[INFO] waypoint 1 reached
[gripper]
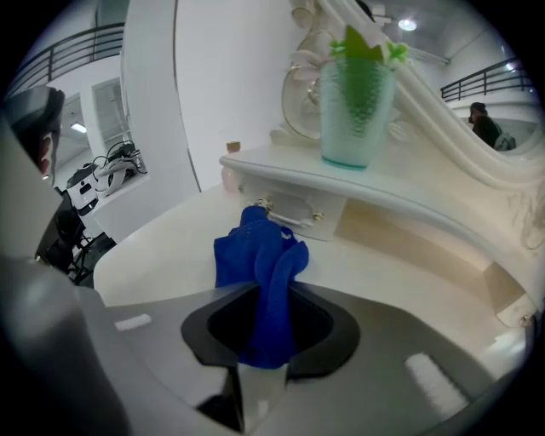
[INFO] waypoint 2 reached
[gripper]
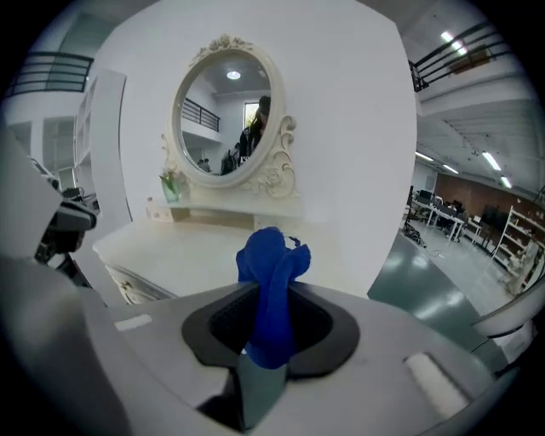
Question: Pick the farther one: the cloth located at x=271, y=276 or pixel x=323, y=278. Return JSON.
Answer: {"estimate": "pixel x=323, y=278"}

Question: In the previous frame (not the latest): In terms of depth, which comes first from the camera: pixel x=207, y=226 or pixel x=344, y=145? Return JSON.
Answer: {"estimate": "pixel x=344, y=145"}

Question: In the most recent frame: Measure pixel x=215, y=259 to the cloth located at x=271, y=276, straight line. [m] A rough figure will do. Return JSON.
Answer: {"estimate_m": 0.29}

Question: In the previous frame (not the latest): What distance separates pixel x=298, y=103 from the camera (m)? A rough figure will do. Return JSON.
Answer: {"estimate_m": 0.17}

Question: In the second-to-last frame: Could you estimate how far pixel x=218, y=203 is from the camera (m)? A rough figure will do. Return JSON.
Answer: {"estimate_m": 0.26}

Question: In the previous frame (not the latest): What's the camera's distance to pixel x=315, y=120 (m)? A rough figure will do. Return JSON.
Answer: {"estimate_m": 0.17}

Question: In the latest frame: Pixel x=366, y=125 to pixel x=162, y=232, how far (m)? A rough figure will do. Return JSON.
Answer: {"estimate_m": 0.92}

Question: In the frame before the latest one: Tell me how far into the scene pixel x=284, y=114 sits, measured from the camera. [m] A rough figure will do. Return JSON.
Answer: {"estimate_m": 0.19}

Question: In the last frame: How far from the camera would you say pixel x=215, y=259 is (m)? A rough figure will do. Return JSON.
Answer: {"estimate_m": 0.33}

